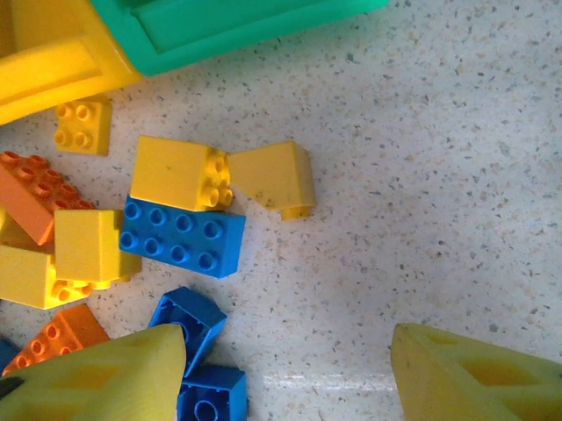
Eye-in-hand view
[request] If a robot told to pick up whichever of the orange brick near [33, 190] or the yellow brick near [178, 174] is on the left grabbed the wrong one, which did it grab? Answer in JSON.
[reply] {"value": "the yellow brick"}
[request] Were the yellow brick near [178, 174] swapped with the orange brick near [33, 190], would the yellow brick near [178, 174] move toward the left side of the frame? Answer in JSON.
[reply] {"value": "yes"}
